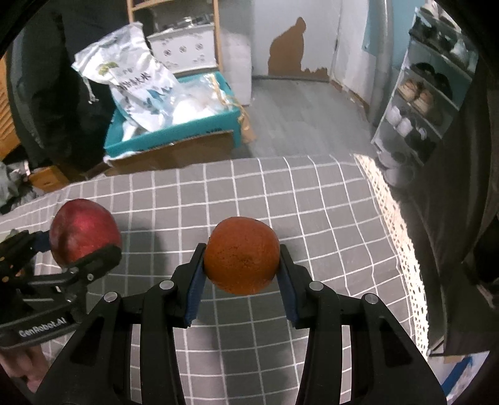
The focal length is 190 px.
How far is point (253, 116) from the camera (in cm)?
100.7
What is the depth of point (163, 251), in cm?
23.5
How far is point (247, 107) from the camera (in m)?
1.067
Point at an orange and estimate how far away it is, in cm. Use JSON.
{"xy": [243, 255], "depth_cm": 8.9}
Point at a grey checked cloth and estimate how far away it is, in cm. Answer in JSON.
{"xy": [327, 218], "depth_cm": 24.5}
